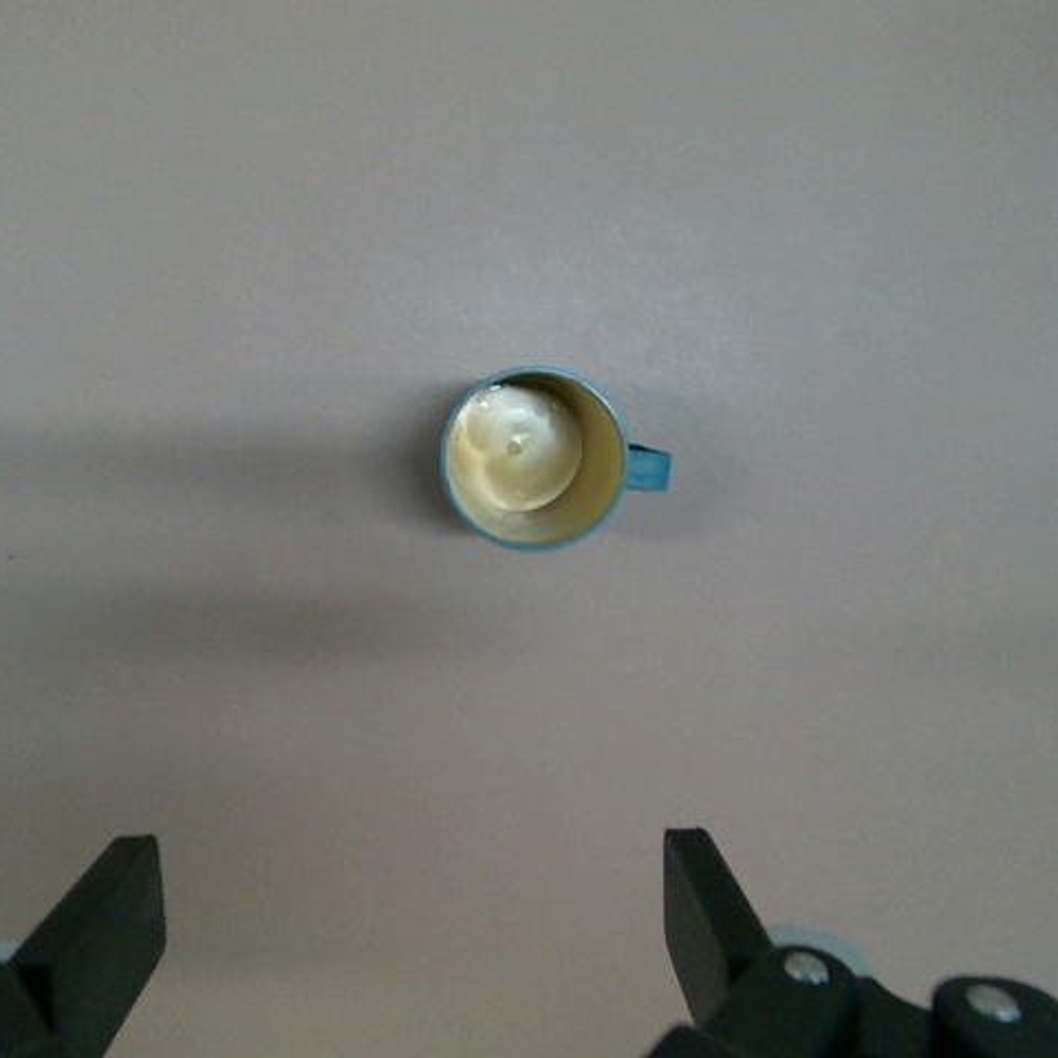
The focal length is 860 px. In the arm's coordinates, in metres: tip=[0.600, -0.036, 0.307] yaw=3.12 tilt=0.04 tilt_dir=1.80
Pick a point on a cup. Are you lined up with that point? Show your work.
Cup: pixel (538, 461)
Where the gripper would land: (441, 552)
Error right in the picture ≈ 0.053 m
Error up in the picture ≈ 0.049 m
Picture right, in the arm's axes = (cos(yaw), sin(yaw)) = (cos(3.12), sin(3.12)) = (-1.000, 0.022)
Picture up, in the arm's axes = (-sin(yaw), cos(yaw)) = (-0.022, -1.000)
Move = error right × picture right + error up × picture up = 0.053 × (-1.000, 0.022) + 0.049 × (-0.022, -1.000) = (-0.054, -0.048) m
Goal = tip + move = (0.600, -0.036) + (-0.054, -0.048) = (0.546, -0.084) m
Distance to move = √((-0.054)² + (-0.048)²) = 0.072 m
Lined up (within 0.02 m)? 0.072 ≥ 0.02, so no
